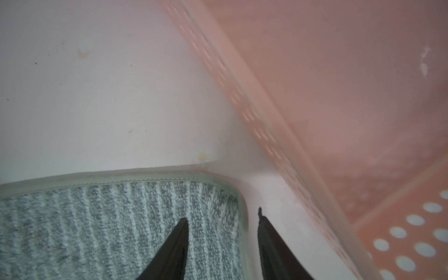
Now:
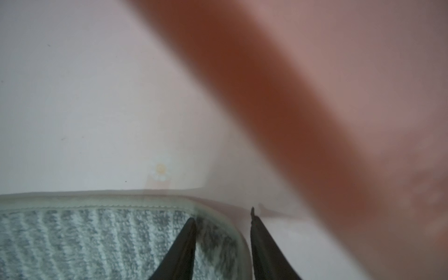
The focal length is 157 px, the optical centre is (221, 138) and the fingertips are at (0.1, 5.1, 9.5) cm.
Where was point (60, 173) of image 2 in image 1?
[125, 157]
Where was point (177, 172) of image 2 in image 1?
[213, 160]
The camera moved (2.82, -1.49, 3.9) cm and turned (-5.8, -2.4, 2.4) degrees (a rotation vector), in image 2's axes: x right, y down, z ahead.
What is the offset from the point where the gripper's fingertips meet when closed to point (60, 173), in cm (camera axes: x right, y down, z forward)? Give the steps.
Same point in image 1: (125, 157)
Lens distortion: small
Without the rotation = (125, 157) rotated by (5.8, 2.4, -2.4) degrees = (135, 144)
Parallax in x = 135 - 60 = 75 px
Pixels from centre = 135 - 221 = -86 px
Depth = (focal length * move right - pixels from centre * move ahead) / parallax = (157 * 2.82 - (-86) * 3.9) / 75 = (442.74 - (-335.4)) / 75 = 778.14 / 75 = 10.4 cm
Right of the camera = (x - centre x) * depth / focal length = (60 - 221) * 10.4 / 157 = -10.7 cm
Down from the camera = (y - centre y) * depth / focal length = (173 - 138) * 10.4 / 157 = 2.3 cm
From the fingertips = (right, down, depth) - fingertips = (-10.7, 2.3, 10.4) - (0.1, 5.1, 9.5) = (-10.8, -2.8, 0.9) cm
Would closing now pinch that exact spot? no
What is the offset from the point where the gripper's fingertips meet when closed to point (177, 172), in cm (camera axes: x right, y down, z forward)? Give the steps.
Same point in image 1: (213, 160)
Lens distortion: small
Without the rotation = (213, 160) rotated by (5.8, 2.4, -2.4) degrees = (220, 144)
Parallax in x = 220 - 177 = 43 px
Pixels from centre = 220 - 221 = -1 px
Depth = (focal length * move right - pixels from centre * move ahead) / parallax = (157 * 2.82 - (-1) * 3.9) / 43 = (442.74 - (-3.9)) / 43 = 446.64 / 43 = 10.4 cm
Right of the camera ≈ -3.0 cm
Down from the camera ≈ 2.1 cm
From the fingertips = (right, down, depth) - fingertips = (-3.0, 2.1, 10.4) - (0.1, 5.1, 9.5) = (-3.1, -3.0, 0.9) cm
Would closing now pinch that exact spot? no
